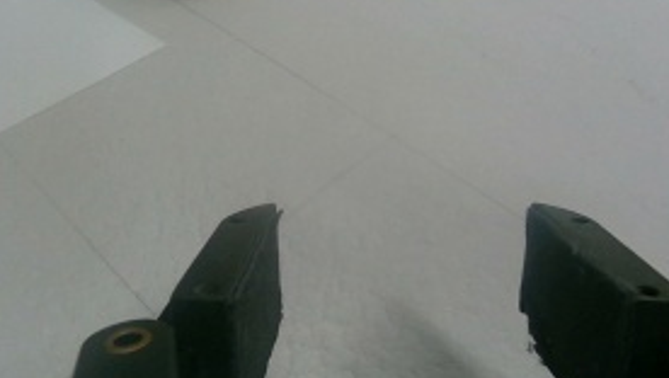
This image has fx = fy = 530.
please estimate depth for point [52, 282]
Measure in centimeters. 13.9 centimeters
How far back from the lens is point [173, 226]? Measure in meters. 0.151 meters
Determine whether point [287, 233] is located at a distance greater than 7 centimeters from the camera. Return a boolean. true
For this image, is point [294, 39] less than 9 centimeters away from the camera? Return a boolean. false
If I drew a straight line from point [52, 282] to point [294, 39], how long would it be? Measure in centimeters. 12.6 centimeters
